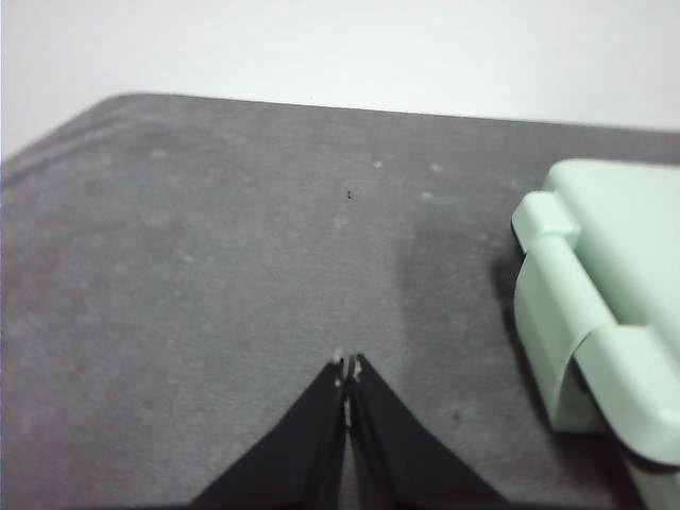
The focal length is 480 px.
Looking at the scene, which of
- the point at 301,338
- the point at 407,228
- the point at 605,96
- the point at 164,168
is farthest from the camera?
the point at 605,96

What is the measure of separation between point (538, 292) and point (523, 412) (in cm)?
6.4

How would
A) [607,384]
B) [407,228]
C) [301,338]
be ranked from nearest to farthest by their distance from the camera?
[607,384], [301,338], [407,228]

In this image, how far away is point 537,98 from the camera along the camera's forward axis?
2.176 ft

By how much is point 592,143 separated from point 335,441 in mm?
622

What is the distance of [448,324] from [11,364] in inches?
10.13

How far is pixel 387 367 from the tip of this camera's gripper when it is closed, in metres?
0.163

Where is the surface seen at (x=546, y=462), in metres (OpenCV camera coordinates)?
(0.095, 0.100, 0.233)

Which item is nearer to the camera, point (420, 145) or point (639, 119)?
point (420, 145)

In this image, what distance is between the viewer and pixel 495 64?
0.641m

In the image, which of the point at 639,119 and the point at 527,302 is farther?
the point at 639,119

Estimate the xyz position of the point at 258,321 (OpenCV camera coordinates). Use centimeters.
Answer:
(-5.7, 4.2, 30.8)

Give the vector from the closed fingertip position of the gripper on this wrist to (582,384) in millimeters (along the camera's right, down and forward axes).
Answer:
(96, 23, 77)

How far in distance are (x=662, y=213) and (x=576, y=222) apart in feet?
0.148

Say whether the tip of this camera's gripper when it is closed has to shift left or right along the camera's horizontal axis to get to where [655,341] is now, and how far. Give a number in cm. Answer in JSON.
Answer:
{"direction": "right", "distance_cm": 11.9}

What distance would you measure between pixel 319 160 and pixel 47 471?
1.251 ft

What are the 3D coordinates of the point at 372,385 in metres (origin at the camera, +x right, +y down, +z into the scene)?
(0.005, 0.027, 0.102)

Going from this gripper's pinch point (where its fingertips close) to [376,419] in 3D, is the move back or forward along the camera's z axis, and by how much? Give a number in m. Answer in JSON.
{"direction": "back", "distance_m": 0.035}

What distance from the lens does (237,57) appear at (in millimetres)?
654

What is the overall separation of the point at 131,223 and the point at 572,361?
1.119 feet

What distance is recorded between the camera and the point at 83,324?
11.73 inches

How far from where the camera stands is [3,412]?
0.243 m

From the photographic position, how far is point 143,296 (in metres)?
0.322

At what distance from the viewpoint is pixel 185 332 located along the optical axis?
29.7cm

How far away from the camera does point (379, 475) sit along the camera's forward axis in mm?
79

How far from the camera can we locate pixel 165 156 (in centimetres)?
51.4

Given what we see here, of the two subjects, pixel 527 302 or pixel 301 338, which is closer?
pixel 527 302
